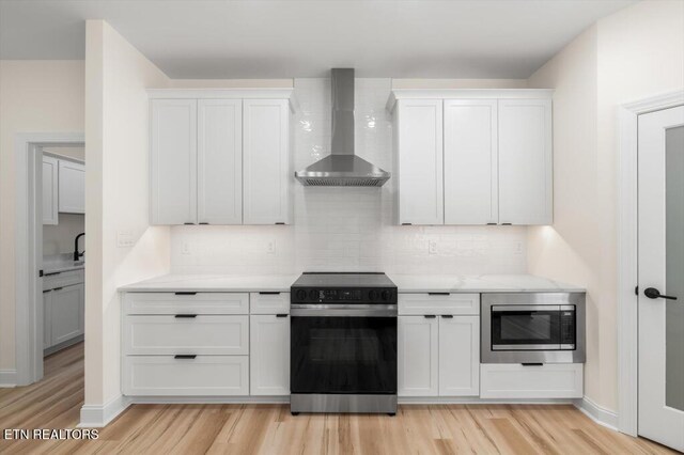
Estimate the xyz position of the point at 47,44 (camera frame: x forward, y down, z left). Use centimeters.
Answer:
(303, -147, 236)

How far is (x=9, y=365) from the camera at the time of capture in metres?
3.33

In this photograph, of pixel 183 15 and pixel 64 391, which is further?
pixel 64 391

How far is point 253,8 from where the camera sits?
250 centimetres

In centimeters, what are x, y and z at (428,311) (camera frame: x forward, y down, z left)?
(286, 64, -65)

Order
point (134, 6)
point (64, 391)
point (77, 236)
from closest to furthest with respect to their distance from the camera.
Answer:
point (134, 6) < point (64, 391) < point (77, 236)

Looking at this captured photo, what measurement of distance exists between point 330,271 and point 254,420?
4.64ft

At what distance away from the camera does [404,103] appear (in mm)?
3248

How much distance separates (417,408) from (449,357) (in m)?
0.47

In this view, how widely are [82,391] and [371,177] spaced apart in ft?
9.96

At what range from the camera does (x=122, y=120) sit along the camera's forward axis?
288 centimetres

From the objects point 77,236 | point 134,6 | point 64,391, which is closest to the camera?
point 134,6

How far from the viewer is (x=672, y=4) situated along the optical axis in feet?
7.65

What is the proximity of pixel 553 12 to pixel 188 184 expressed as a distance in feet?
9.93

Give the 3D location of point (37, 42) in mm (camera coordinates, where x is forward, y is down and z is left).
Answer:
(2986, -1468, 2407)

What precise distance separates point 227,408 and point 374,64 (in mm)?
3076

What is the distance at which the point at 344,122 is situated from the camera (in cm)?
339

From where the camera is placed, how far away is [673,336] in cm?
236

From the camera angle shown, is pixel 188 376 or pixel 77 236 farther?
pixel 77 236

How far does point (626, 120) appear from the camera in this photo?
2.51 meters

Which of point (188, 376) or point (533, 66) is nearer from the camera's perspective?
point (188, 376)

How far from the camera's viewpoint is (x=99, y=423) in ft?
8.56

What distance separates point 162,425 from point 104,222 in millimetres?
1471
